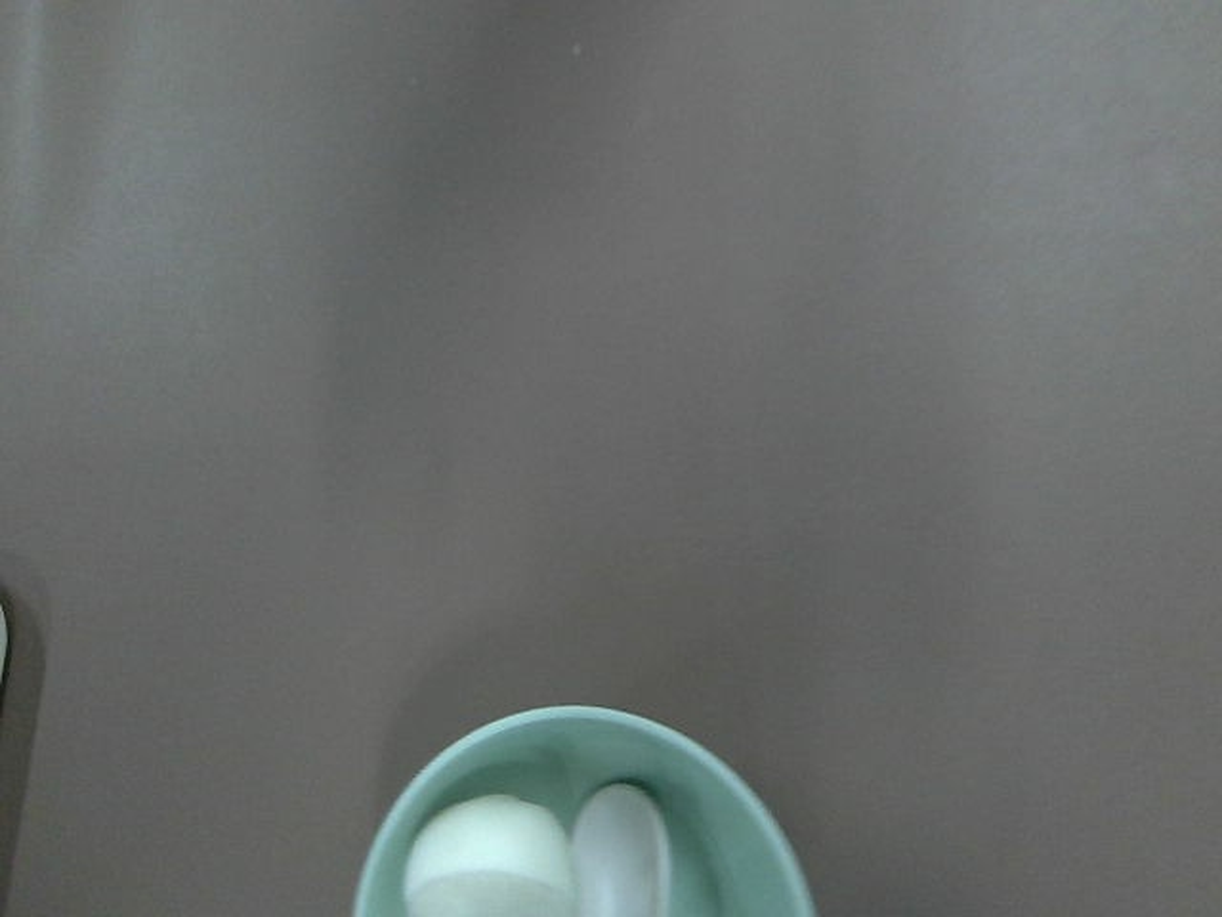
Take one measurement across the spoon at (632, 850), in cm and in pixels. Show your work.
Actual size ≈ 3.2 cm
Endpoints: (571, 850), (667, 850)
Size in pixels = 667 − 571 = 96 px
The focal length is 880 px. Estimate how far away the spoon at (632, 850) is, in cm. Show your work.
Depth = focal length × actual size ÷ size in pixels = 880 × 3.2 ÷ 96 = 29.3 cm
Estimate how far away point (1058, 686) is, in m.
0.278
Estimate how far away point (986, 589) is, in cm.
28.9
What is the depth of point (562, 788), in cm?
29.5
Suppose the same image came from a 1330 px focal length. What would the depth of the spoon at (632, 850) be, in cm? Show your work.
Depth = focal length × actual size ÷ size in pixels = 1330 × 3.2 ÷ 96 = 44.3 cm
